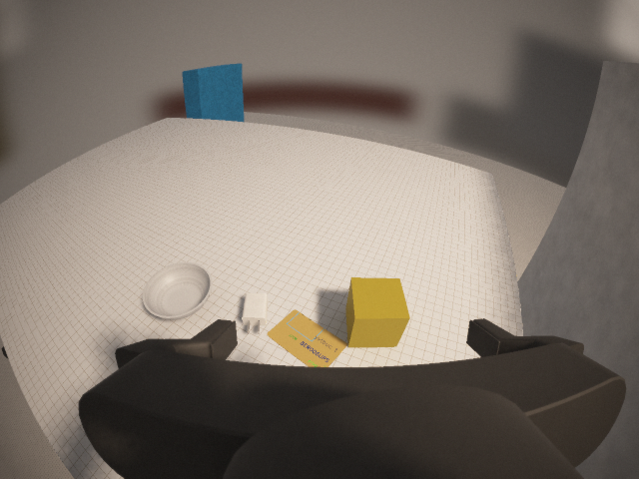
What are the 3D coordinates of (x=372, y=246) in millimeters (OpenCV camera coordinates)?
(91, 13, 474)

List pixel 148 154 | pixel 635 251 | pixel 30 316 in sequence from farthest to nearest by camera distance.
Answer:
pixel 148 154
pixel 635 251
pixel 30 316

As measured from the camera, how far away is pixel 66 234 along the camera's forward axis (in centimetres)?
46.2

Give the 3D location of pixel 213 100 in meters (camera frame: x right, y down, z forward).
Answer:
(-0.680, -0.890, 1.563)

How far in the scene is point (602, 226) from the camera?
0.461 meters

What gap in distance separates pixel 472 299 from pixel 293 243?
0.305m

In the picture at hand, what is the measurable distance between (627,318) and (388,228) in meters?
0.557

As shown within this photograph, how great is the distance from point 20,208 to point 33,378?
29.76 inches

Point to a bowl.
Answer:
(178, 290)

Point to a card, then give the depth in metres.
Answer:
[307,340], 0.324 metres

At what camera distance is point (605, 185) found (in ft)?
1.515

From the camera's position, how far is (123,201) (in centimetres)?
57.5

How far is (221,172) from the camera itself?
696 millimetres

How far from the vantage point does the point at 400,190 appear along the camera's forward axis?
651 millimetres

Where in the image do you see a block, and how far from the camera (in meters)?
[375,312], 0.289 meters

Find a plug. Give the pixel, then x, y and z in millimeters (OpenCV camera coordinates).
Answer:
(255, 310), at (-80, 88, 335)

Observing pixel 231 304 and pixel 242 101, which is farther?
pixel 242 101

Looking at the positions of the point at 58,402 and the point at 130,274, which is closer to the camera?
the point at 58,402

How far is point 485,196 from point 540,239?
2174 mm

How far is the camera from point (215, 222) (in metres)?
0.515

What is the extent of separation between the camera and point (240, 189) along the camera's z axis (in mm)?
622
